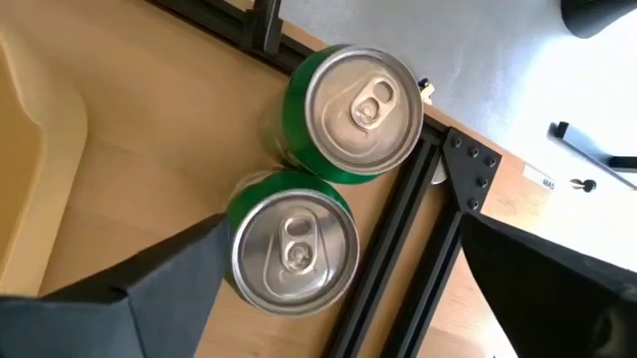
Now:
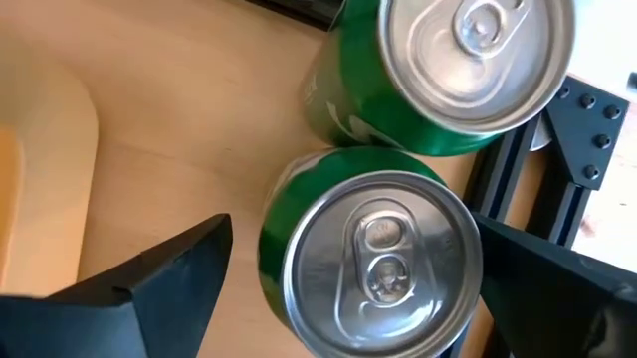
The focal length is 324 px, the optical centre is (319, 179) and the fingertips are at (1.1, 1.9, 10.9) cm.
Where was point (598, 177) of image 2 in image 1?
[477, 208]
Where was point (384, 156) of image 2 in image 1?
[306, 180]
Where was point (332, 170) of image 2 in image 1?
[271, 185]
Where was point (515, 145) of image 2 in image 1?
[420, 178]
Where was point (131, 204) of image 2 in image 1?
[106, 195]
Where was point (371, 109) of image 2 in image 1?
[299, 151]
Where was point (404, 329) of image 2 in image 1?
[308, 289]
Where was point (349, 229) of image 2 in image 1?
[276, 223]
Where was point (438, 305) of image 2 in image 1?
[330, 274]
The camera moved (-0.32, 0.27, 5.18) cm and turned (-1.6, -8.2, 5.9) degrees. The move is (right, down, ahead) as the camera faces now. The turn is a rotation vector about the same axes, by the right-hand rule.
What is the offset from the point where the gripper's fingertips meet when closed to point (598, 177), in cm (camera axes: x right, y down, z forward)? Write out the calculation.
Match in image 1: (477, 208)
Lens distortion: small
Without the rotation = (477, 208) rotated by (1.6, 8.2, -5.9) degrees = (541, 181)
Parallax in x = 541 - 598 = -57 px
Pixels from centre = 541 - 319 = 222 px
Depth = (focal length * move right - pixels from centre * move ahead) / parallax = (324 * (-0.32) - 222 * 5.18) / (-57) = (-103.68 - 1149.96) / (-57) = -1253.64 / (-57) = 22.0 cm
Right of the camera ~ 19.3 cm
Down from the camera ~ -0.1 cm
From the fingertips = (right, down, depth) - fingertips = (19.3, -0.1, 22.0) - (1.1, 1.9, 10.9) = (18.2, -2.0, 11.1) cm
If I closed now, would that point be between the fingertips? no
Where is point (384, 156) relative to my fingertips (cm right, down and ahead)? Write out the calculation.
Match in image 1: (306, 180)
Lens distortion: small
Without the rotation = (306, 180) rotated by (1.6, 8.2, -5.9) degrees = (352, 170)
Parallax in x = 352 - 384 = -32 px
Pixels from centre = 352 - 319 = 33 px
Depth = (focal length * move right - pixels from centre * move ahead) / parallax = (324 * (-0.32) - 33 * 5.18) / (-32) = (-103.68 - 170.94) / (-32) = -274.62 / (-32) = 8.6 cm
Right of the camera = (x - centre x) * depth / focal length = (384 - 319) * 8.6 / 324 = 1.7 cm
Down from the camera = (y - centre y) * depth / focal length = (156 - 179) * 8.6 / 324 = -0.6 cm
From the fingertips = (right, down, depth) - fingertips = (1.7, -0.6, 8.6) - (1.1, 1.9, 10.9) = (0.6, -2.5, -2.3) cm
If I closed now, would that point be between the fingertips? no
